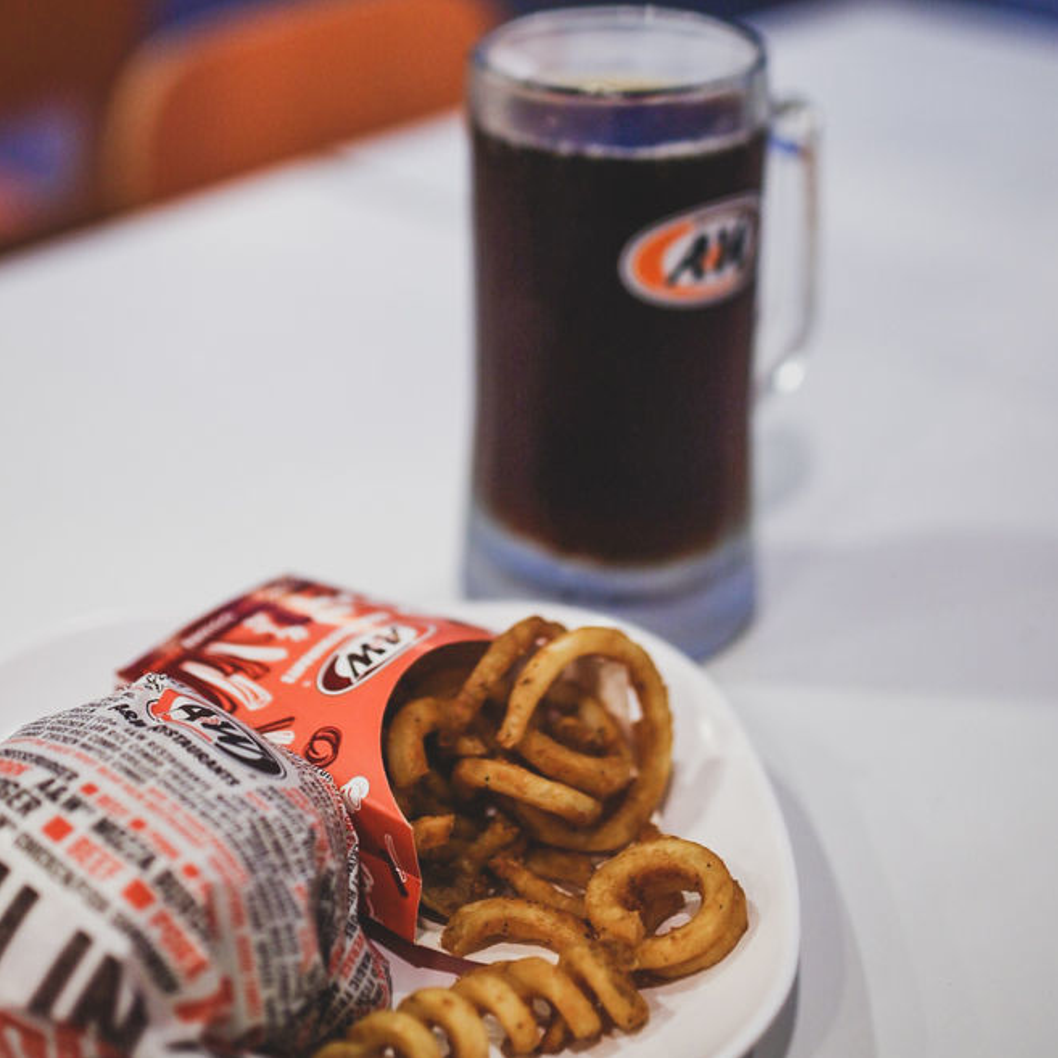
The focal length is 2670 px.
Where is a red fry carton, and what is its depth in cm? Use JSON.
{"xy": [321, 698], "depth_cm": 67.3}
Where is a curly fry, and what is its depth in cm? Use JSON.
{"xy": [648, 702], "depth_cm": 68.7}
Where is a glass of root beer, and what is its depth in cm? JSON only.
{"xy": [627, 308], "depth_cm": 74.0}
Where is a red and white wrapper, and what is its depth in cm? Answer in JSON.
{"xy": [140, 915], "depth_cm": 57.4}
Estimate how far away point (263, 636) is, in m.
0.701
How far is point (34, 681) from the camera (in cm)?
74.7
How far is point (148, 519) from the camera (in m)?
0.908
